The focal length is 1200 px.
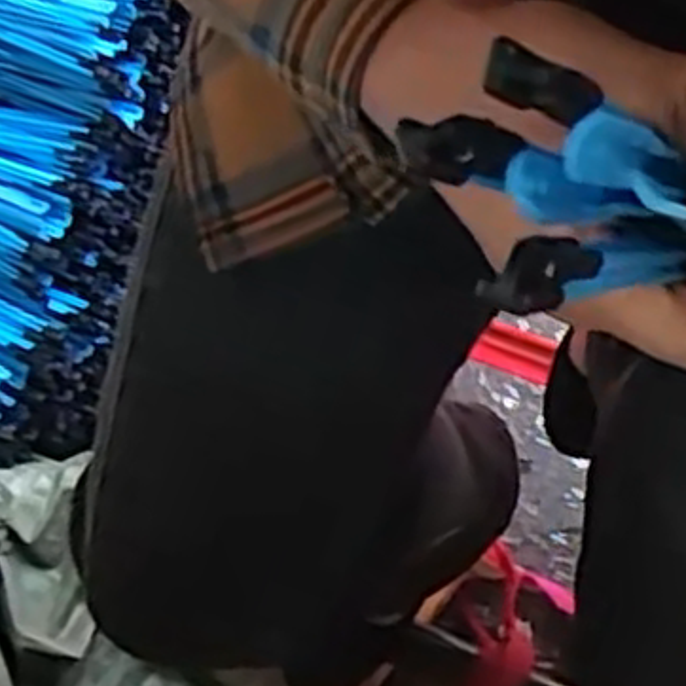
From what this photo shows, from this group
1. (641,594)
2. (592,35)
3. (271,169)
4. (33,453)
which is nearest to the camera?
(592,35)

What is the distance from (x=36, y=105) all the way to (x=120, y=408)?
0.517m

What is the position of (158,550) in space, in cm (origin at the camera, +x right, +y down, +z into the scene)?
(-6.9, 7.9, 47.8)

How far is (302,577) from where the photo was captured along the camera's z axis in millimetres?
497

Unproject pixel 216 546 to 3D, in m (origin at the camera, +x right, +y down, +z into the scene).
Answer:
(-0.048, 0.079, 0.486)

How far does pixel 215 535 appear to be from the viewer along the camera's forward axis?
1.592 ft

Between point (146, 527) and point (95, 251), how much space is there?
1.637 feet

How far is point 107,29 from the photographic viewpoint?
883 mm

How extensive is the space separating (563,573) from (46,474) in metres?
0.408

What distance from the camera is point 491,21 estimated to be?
26.8cm

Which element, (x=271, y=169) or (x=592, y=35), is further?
(x=271, y=169)

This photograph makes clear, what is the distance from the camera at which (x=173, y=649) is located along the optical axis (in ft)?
1.581

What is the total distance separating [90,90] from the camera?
35.34 inches

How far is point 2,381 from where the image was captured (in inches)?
34.94

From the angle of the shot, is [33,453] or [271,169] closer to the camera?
[271,169]

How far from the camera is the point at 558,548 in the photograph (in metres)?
0.986

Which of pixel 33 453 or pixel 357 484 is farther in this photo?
pixel 33 453

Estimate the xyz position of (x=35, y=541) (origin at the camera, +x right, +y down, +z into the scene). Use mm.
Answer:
(-210, 136, 879)

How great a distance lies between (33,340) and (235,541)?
45.9cm

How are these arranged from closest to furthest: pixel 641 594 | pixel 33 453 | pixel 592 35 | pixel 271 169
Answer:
pixel 592 35 → pixel 271 169 → pixel 641 594 → pixel 33 453

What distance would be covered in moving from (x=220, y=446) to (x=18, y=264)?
0.456 meters

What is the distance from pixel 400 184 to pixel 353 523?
16.1cm

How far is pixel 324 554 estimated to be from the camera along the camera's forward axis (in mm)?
499
